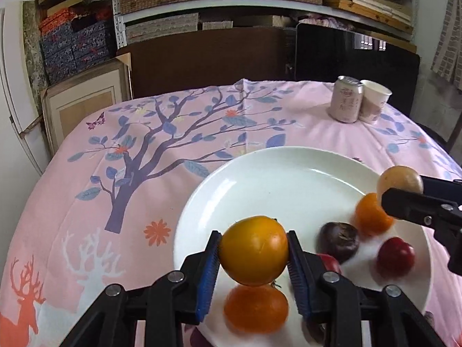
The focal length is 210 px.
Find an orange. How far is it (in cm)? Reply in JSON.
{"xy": [254, 244], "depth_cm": 9.7}
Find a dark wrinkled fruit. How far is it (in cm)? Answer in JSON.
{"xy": [338, 238], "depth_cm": 17.9}
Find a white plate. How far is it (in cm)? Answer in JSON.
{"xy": [302, 187], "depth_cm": 25.3}
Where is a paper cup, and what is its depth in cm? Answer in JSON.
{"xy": [376, 95], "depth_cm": 35.5}
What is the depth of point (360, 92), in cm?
35.8
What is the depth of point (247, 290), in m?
0.13
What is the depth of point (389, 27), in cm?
88.3
